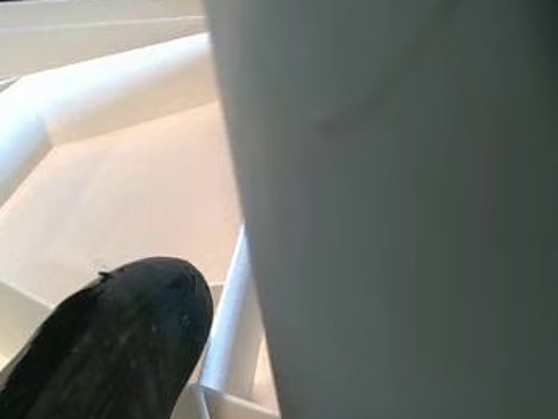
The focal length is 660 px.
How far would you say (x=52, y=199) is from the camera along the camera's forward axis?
229 mm

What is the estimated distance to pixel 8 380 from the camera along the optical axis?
68 millimetres

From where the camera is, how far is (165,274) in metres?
0.085

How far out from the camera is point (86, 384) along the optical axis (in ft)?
0.221

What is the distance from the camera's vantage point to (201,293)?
0.307 ft

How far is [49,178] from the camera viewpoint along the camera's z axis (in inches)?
9.46

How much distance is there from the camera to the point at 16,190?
9.18 inches

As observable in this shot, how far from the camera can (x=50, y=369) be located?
2.66 inches
